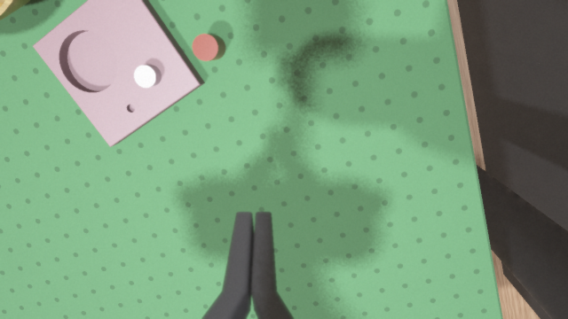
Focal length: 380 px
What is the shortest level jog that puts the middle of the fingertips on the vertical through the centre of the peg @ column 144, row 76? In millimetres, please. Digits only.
94

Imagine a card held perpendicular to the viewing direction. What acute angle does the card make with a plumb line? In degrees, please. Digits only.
73

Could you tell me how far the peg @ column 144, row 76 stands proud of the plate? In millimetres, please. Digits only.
10

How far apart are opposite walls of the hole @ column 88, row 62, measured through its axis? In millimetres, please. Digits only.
38

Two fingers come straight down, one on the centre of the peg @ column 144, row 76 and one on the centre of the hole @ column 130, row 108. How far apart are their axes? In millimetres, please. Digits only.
26

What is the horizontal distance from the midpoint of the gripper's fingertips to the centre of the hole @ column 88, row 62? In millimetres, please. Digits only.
134

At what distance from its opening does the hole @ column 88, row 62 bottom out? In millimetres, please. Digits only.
9

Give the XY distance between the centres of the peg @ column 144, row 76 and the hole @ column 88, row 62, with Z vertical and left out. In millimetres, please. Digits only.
41

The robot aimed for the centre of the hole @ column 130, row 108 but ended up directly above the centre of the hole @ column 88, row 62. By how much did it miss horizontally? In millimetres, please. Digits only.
38

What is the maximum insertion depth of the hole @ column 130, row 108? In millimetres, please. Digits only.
4

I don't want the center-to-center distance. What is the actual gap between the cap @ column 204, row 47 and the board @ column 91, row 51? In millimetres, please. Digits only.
10

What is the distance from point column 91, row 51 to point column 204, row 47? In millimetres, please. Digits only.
82

